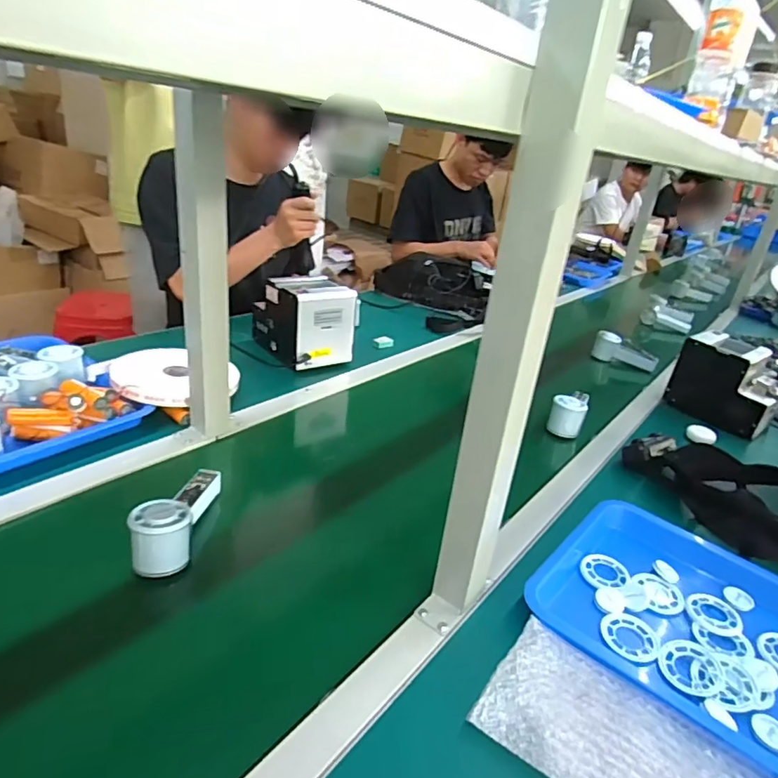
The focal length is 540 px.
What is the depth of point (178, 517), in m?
0.575
